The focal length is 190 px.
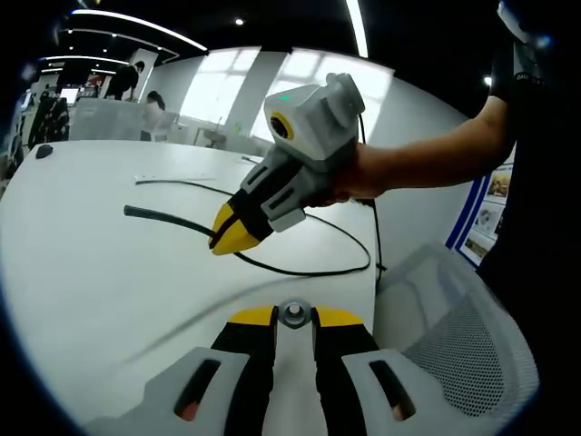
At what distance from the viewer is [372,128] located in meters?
2.12

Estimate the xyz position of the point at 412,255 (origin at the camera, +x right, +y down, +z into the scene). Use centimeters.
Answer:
(26.8, 8.1, 37.1)

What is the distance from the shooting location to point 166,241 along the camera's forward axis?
0.800 ft

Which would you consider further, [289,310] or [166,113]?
[166,113]

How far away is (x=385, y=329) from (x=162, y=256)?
37.1cm

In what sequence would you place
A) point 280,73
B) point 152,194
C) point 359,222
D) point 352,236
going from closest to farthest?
1. point 152,194
2. point 352,236
3. point 359,222
4. point 280,73

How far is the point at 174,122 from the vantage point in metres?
2.70

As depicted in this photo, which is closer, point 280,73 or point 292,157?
point 292,157

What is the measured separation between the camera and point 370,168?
175 mm

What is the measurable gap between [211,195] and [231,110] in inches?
132.46

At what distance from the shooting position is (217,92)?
10.147 ft

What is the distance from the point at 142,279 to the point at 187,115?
476.8 cm

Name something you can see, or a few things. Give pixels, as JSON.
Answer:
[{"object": "cable gland", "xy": [293, 313]}]

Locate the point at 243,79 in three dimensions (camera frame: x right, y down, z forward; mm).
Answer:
(-948, -2640, 2813)

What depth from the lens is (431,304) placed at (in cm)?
24.3

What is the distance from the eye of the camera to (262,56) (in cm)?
258.8

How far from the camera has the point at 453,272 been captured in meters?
0.25

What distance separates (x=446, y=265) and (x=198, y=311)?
0.41 metres
